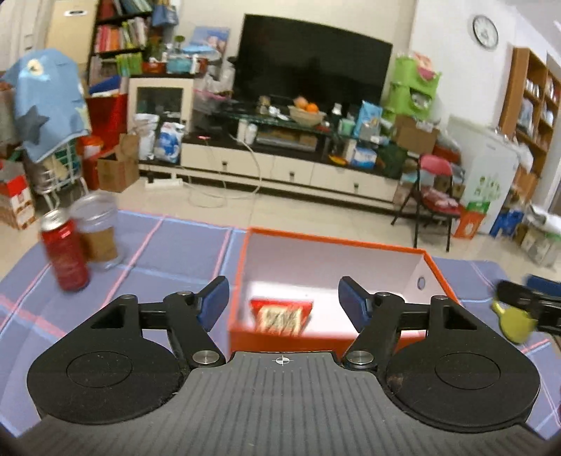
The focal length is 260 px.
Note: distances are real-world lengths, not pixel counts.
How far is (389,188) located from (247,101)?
109.0cm

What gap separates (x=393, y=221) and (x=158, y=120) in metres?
1.646

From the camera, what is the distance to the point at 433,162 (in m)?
1.378

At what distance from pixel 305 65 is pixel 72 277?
169.3cm

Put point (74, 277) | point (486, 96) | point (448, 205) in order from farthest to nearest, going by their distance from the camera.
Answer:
point (486, 96)
point (448, 205)
point (74, 277)

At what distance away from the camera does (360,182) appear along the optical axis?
1.562 metres

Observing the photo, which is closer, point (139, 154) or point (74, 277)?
point (74, 277)

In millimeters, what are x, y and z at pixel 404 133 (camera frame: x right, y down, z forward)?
(783, -570, 1548)

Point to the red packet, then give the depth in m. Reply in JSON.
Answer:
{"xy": [281, 316], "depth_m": 0.316}

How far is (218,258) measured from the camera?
441 millimetres

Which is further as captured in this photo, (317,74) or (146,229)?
(317,74)

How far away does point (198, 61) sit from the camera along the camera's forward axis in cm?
139.0

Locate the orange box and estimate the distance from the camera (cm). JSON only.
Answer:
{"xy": [337, 339], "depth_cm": 21.9}

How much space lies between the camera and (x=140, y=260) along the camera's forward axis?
0.390m

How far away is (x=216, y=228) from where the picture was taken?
0.515 metres

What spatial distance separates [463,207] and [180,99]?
206.1 centimetres

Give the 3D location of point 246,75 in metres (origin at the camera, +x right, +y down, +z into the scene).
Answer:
(-0.267, -0.958, 1.546)

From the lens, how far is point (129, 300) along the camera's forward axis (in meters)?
0.082

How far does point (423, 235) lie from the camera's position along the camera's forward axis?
5.030ft
